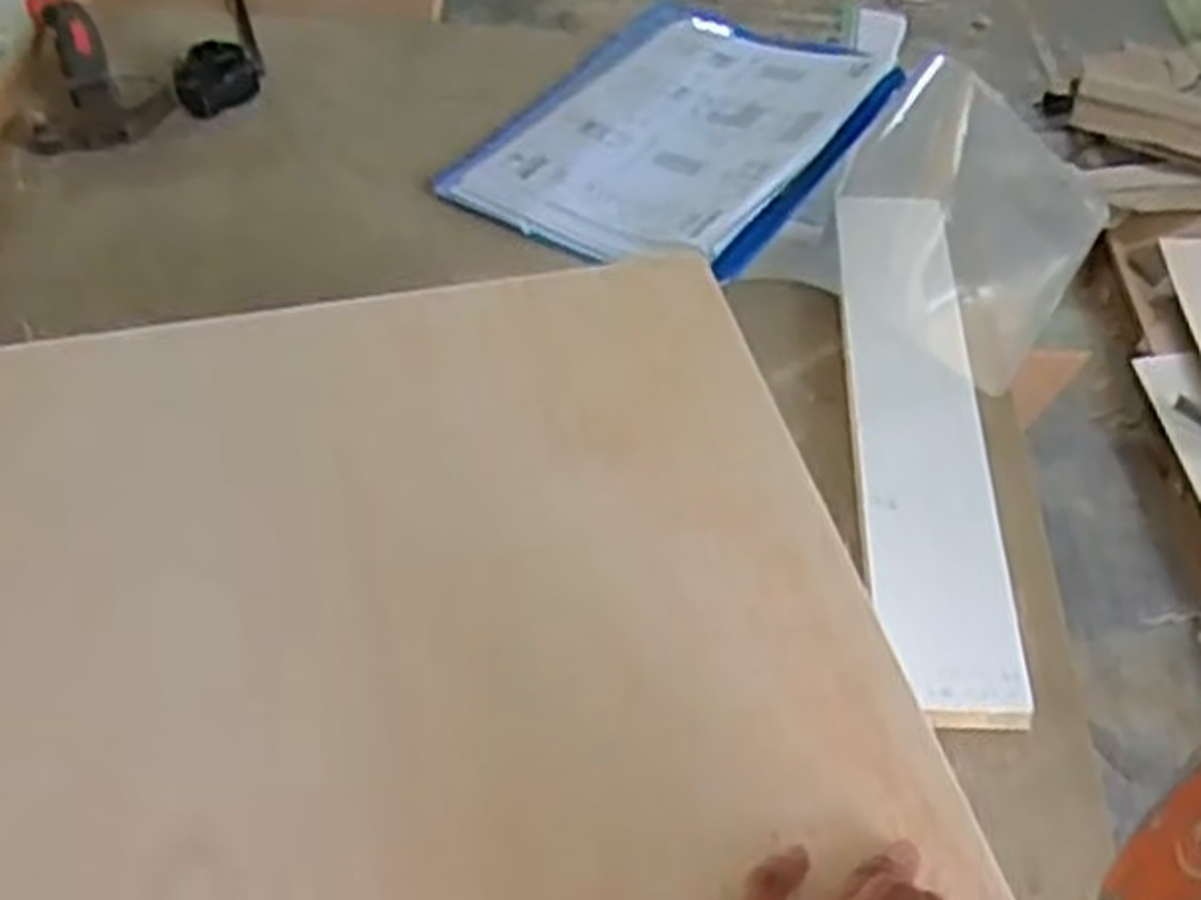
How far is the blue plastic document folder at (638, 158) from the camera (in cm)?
108.5
